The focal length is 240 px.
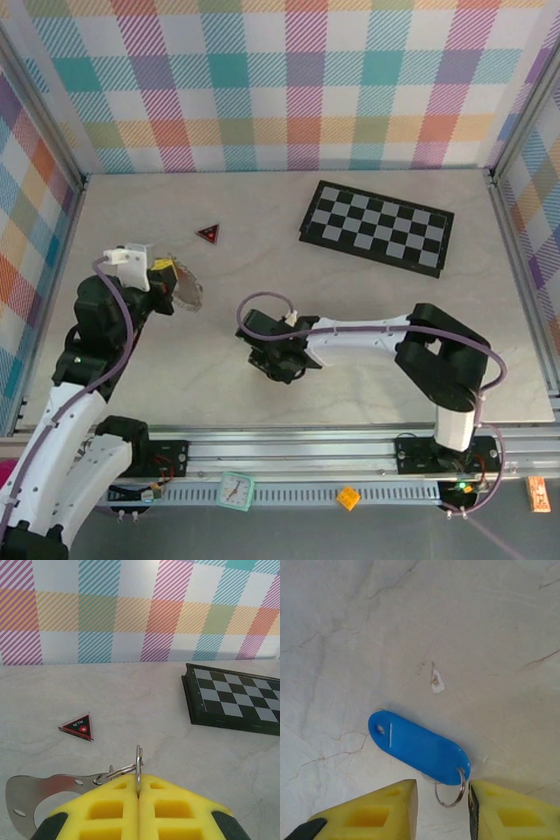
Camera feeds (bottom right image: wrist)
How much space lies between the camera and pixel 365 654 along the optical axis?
0.325ft

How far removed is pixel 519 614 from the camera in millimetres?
68

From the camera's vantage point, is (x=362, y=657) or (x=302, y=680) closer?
(x=362, y=657)

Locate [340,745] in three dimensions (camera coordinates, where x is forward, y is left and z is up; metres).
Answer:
(0.129, 0.041, -0.024)

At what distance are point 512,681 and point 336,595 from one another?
0.240 feet

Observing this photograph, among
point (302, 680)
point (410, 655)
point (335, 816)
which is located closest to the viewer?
point (335, 816)

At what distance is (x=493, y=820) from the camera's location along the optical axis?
0.06 meters

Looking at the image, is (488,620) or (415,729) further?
(415,729)

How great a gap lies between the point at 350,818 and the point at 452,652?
5.9 cm

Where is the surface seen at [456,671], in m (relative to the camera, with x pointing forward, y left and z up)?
(0.084, -0.013, 0.010)

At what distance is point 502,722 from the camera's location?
8.3cm

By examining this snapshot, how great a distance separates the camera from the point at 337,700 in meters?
0.12

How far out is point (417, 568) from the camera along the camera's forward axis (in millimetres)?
77

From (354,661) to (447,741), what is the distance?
0.166 feet

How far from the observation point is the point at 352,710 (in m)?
0.12

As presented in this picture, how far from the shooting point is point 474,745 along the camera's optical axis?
91 mm

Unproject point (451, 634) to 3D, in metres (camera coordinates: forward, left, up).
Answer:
(0.080, -0.010, 0.022)

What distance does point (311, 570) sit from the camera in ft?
0.32

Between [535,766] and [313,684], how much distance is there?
4.10 inches

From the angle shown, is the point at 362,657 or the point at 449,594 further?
the point at 362,657

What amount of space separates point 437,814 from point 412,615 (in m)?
0.09

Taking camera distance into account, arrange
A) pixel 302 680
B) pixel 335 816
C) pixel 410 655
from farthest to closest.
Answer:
pixel 302 680, pixel 410 655, pixel 335 816

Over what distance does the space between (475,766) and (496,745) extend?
0.01m
